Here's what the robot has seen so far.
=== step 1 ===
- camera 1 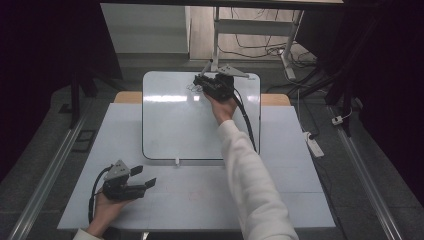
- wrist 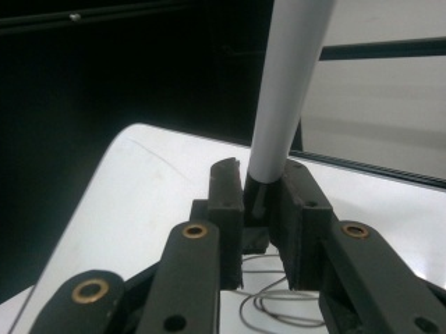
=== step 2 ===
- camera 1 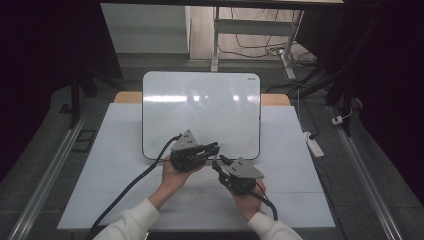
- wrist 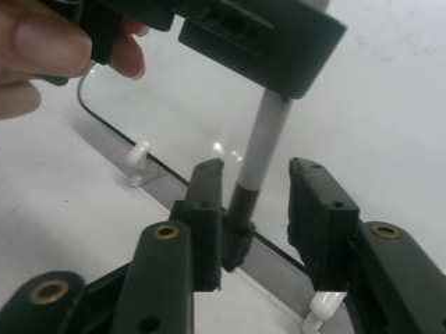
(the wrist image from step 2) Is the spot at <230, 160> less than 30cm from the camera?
Yes.
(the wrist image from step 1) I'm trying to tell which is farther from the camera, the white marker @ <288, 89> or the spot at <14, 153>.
The spot at <14, 153>.
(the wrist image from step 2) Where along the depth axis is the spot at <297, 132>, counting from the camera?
20.9cm.
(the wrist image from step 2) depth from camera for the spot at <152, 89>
26.8cm.
